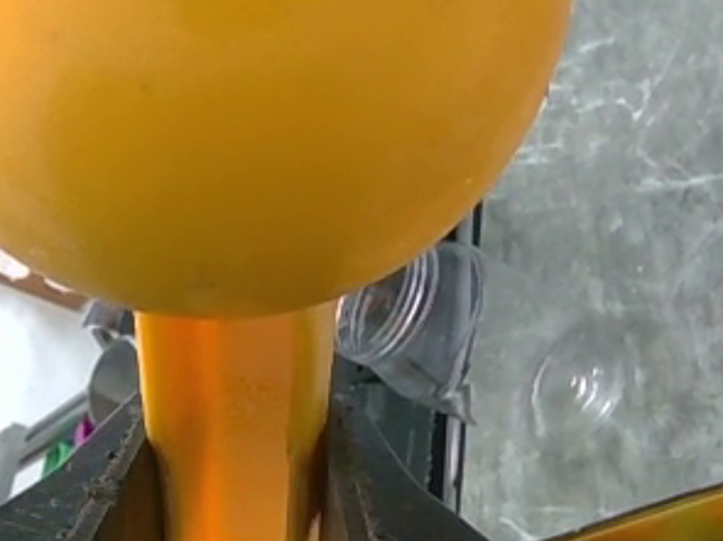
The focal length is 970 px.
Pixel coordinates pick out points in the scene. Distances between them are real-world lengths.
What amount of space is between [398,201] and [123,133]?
0.080 feet

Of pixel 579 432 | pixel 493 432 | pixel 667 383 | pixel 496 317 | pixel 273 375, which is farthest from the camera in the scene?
pixel 496 317

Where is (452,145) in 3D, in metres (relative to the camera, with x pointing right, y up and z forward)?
(0.008, 0.011, 0.084)

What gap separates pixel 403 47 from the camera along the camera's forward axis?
7.6 cm

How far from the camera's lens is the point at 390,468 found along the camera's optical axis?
4.27 inches

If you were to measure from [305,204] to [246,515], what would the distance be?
5.9cm

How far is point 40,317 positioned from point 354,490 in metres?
2.324

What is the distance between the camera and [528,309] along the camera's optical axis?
53.1cm

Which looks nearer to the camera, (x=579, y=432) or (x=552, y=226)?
(x=579, y=432)

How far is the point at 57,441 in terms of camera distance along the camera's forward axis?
1028 mm

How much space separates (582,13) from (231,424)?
0.536m

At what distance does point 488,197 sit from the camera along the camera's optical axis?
60.4cm

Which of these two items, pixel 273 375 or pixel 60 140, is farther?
pixel 273 375

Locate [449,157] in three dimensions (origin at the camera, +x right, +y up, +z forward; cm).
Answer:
(0.7, 1.0, 8.4)

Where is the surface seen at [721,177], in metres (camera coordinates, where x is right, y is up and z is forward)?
(0.164, 0.042, 0.457)

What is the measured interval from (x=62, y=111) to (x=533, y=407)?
17.56 inches

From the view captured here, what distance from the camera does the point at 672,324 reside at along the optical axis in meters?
0.445

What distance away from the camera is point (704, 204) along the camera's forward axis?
459 mm

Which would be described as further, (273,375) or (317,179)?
(273,375)

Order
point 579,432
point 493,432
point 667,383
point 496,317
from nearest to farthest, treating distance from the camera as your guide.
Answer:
point 667,383, point 579,432, point 493,432, point 496,317

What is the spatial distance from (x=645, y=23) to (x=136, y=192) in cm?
51.7

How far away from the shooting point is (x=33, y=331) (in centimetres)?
225.5

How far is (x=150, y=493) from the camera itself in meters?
0.115
